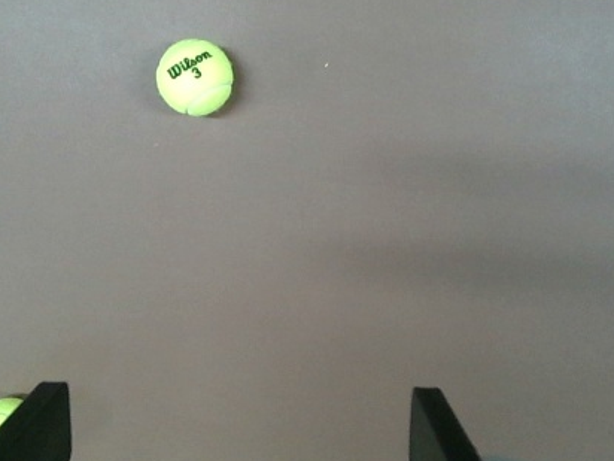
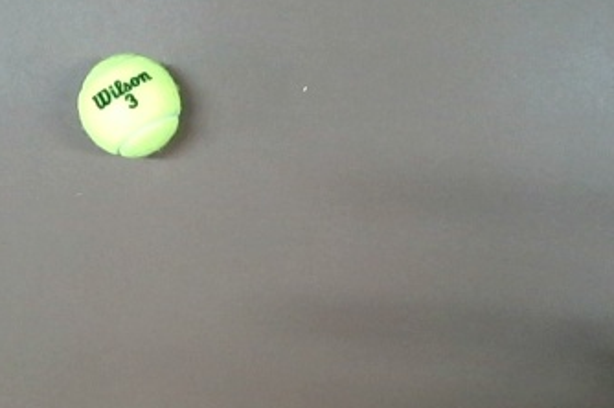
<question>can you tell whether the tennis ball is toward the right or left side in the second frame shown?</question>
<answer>left</answer>
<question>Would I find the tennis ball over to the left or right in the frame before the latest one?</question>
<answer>left</answer>
